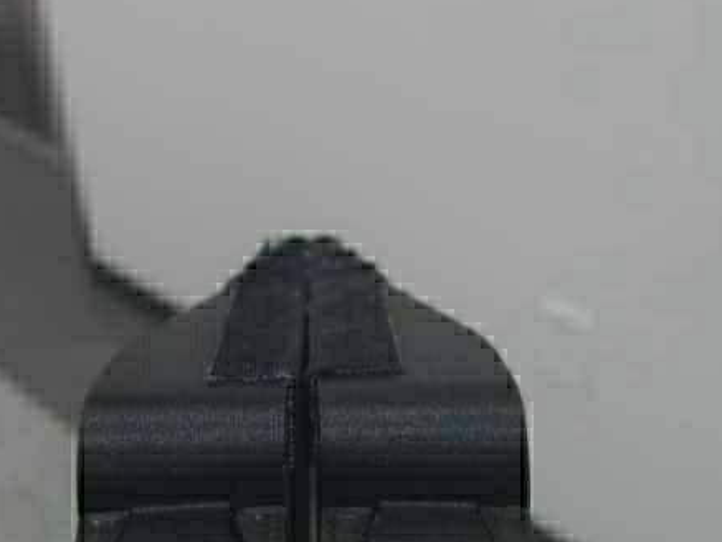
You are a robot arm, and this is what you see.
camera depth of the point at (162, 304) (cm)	185
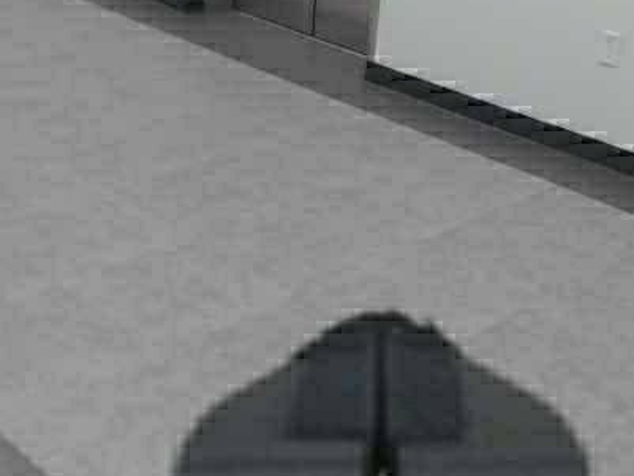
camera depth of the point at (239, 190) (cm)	295
